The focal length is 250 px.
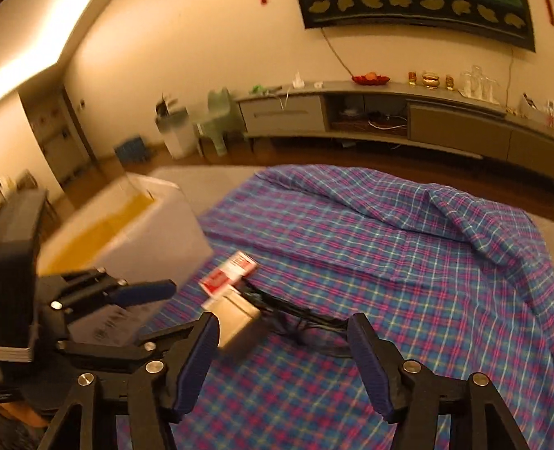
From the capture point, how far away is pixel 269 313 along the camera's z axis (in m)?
0.23

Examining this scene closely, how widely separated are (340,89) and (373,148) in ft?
1.53

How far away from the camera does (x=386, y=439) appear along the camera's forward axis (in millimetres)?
129

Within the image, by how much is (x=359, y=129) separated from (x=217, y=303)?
4.579 ft

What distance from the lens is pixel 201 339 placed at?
0.286ft

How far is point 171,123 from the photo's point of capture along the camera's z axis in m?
2.06

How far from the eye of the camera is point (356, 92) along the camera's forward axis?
3.833 feet

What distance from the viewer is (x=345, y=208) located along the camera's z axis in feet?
1.22

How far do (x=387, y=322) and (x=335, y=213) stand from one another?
7.47 inches

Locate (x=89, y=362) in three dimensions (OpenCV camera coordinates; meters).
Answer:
(-0.114, 0.078, 0.102)

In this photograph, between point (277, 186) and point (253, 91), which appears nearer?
point (277, 186)

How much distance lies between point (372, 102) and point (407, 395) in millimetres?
1707

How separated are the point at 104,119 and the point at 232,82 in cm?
276.8

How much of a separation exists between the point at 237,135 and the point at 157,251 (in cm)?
203.3

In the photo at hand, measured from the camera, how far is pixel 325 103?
1.33 m

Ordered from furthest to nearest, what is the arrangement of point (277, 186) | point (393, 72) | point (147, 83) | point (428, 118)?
point (147, 83)
point (393, 72)
point (428, 118)
point (277, 186)

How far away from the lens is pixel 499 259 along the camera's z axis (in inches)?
7.96

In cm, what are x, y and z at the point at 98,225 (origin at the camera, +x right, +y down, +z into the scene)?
(-33.4, -0.9, 38.7)

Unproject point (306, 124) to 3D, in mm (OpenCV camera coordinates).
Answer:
(175, -627, 1469)

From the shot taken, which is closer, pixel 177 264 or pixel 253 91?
pixel 177 264

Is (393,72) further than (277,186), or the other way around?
(393,72)

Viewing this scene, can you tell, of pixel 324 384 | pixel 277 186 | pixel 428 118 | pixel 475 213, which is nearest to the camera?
pixel 324 384

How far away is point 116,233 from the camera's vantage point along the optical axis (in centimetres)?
41.8
